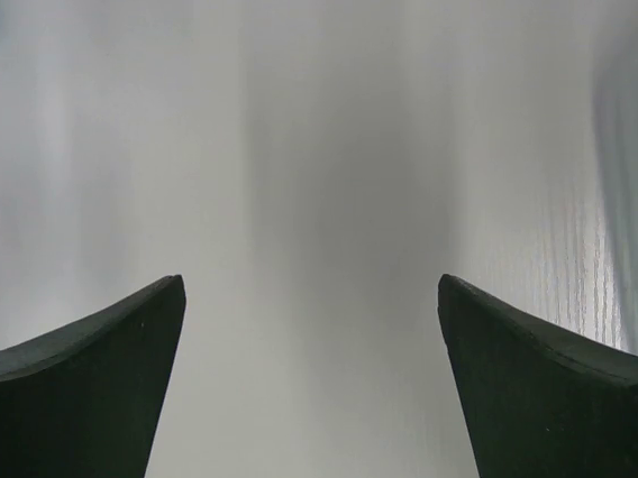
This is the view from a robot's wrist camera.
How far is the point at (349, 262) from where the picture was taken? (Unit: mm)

338 millimeters

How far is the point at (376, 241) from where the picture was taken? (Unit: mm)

330 millimeters

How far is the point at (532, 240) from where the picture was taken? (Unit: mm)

293 millimeters

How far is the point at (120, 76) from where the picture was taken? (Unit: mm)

413 millimeters

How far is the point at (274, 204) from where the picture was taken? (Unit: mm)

359 millimeters

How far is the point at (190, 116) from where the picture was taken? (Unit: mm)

386 millimeters

